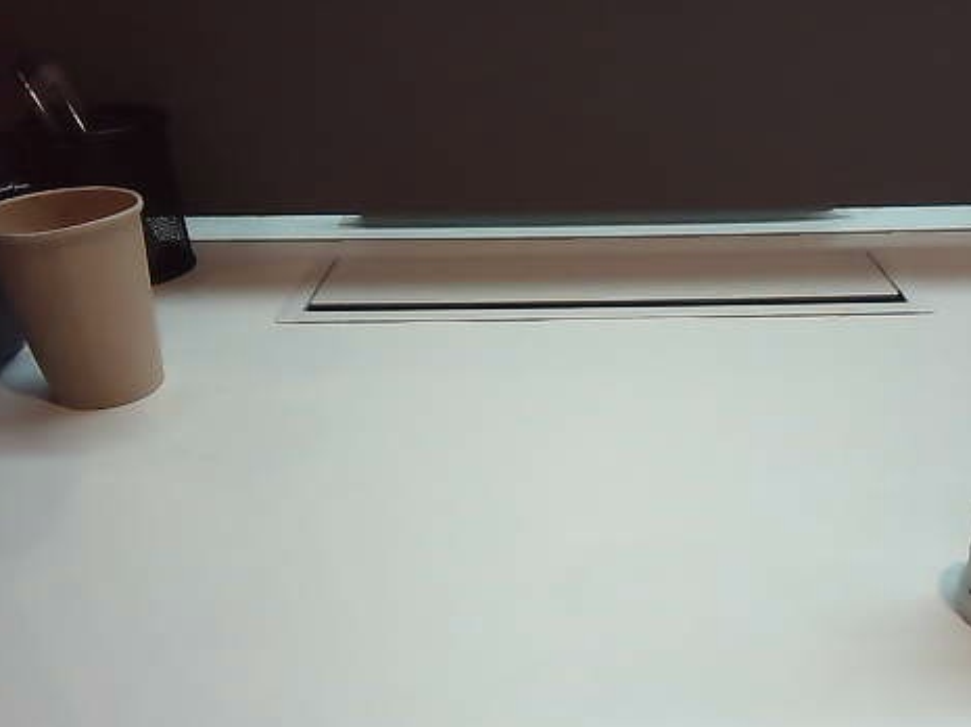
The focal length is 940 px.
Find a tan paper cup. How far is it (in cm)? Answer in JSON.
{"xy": [65, 247], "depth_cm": 42.9}
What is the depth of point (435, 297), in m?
0.606
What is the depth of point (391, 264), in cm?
65.7
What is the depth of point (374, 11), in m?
0.609
